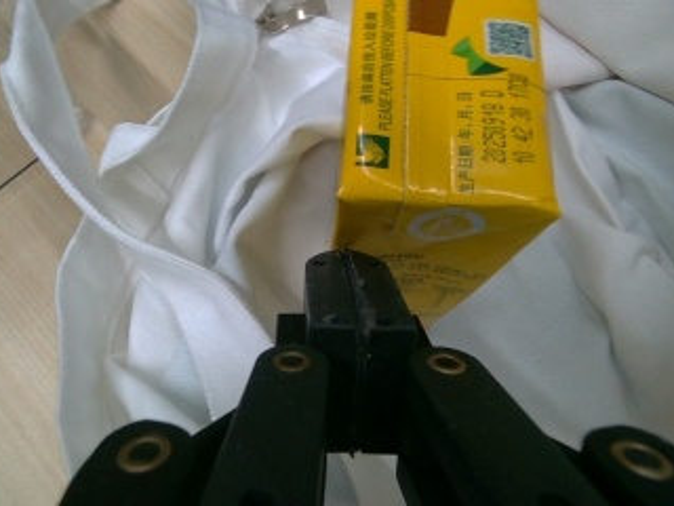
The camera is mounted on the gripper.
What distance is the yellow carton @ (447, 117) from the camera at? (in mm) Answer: Approx. 89 mm.
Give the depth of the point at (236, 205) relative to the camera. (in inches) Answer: Approx. 6.6 in.
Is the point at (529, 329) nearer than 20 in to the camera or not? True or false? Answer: True.
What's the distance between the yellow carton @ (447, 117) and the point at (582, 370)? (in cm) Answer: Approx. 13.2 cm.
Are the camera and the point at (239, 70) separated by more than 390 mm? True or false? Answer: False.
